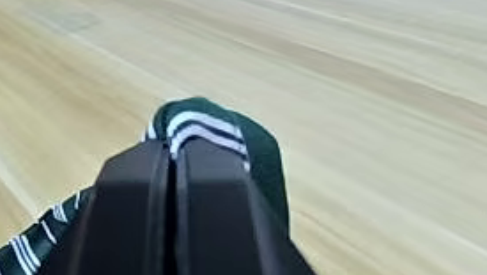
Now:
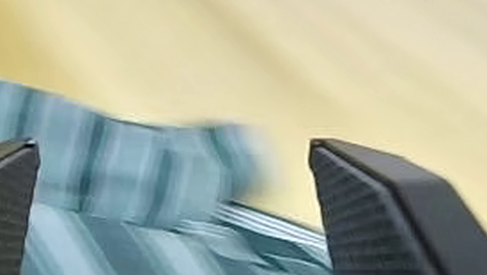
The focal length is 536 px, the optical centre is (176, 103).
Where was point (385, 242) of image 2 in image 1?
on the gripper
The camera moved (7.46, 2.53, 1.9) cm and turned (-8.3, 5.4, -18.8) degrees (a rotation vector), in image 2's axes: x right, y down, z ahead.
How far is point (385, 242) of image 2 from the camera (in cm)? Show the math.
In image 1: it moves with the camera, so can't triangulate
Estimated depth ≈ 7.1 cm
